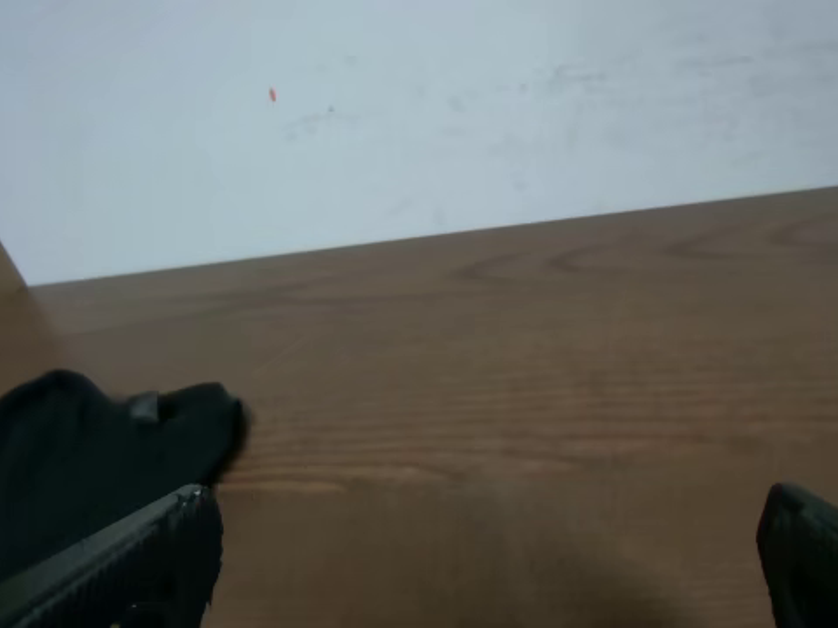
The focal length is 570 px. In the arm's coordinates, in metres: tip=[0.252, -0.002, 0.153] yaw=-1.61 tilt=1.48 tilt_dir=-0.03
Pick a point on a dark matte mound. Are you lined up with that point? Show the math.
Dark matte mound: at (58, 463)
Spot straight below the gripper: below the picture
Gap right in the picture ≈ -0.267 m
Gap up in the picture ≈ 0.175 m
Picture right, in the arm's axes = (cos(yaw), sin(yaw)) = (cos(-1.61), sin(-1.61)) = (-0.039, -0.999)
Picture up, in the arm's axes = (-sin(yaw), cos(yaw)) = (0.999, -0.039)
Move = gap right * picture right + gap up * picture up = -0.267 * (-0.039, -0.999) + 0.175 * (0.999, -0.039) = (0.185, 0.260) m
Goal = tip + move = (0.252, -0.002) + (0.185, 0.260) = (0.437, 0.258) m
Distance to move = sqrt(0.185^2 + 0.260^2) = 0.319 m
Lined up (within 0.02 m)? 0.319 >= 0.02, so no
